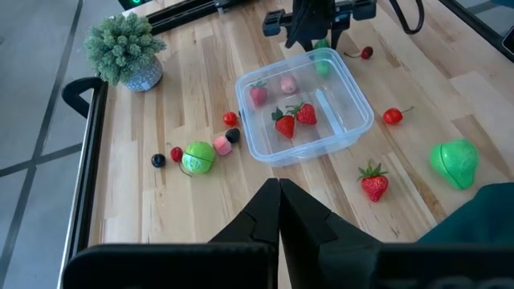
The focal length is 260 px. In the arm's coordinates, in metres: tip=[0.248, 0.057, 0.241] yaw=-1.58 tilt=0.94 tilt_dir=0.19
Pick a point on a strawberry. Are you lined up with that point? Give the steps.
Strawberry: pixel (373, 181)
Spot straight below the gripper: (320, 269)
Error right in the picture ≈ 0.079 m
Error up in the picture ≈ 0.097 m
Picture right, in the arm's axes = (cos(yaw), sin(yaw)) = (cos(-1.58), sin(-1.58)) = (-0.009, -1.000)
Picture up, in the arm's axes = (-sin(yaw), cos(yaw)) = (1.000, -0.009)
Move = error right · picture right + error up · picture up = 0.079 · (-0.009, -1.000) + 0.097 · (1.000, -0.009) = (0.096, -0.080) m
New position = tip + move = (0.248, 0.057) + (0.096, -0.080) = (0.344, -0.023) m
Length of the move = √(0.096² + (-0.080)²) = 0.125 m
Lined up (within 0.02 m)? 0.125 ≥ 0.02, so no
